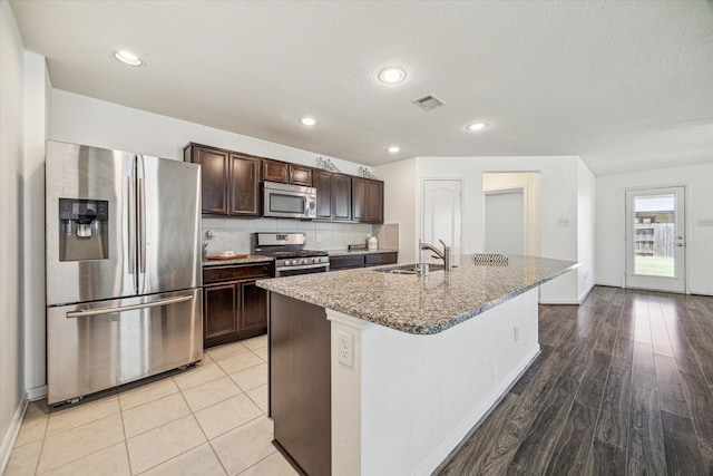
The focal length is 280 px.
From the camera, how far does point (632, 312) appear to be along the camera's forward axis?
160 inches

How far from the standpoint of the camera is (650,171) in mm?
5484

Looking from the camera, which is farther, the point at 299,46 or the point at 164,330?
the point at 164,330

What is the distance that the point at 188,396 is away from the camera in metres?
2.02

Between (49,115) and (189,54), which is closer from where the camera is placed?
(189,54)

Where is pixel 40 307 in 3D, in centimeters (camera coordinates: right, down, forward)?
(-217, 48, 195)

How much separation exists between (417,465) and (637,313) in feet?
15.1

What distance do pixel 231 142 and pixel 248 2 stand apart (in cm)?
215

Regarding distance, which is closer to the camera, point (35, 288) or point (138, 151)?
point (35, 288)

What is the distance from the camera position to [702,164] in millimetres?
4988

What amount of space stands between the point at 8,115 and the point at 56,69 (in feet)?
2.92

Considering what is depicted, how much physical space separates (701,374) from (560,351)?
0.93 metres

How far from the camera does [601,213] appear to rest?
6035 mm

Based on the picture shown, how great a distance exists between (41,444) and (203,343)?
112 centimetres

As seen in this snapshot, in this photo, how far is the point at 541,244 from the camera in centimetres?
458

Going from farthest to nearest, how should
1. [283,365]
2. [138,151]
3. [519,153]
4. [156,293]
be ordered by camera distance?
[519,153] → [138,151] → [156,293] → [283,365]

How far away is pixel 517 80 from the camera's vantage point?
2227 millimetres

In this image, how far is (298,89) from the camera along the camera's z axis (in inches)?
93.5

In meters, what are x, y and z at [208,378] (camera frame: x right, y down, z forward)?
(-1.18, 1.12, 2.27)

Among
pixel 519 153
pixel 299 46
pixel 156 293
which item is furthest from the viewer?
pixel 519 153

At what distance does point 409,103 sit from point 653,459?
285 centimetres

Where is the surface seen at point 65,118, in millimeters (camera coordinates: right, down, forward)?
(-2544, -1041, 2475)

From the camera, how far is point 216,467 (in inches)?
55.6
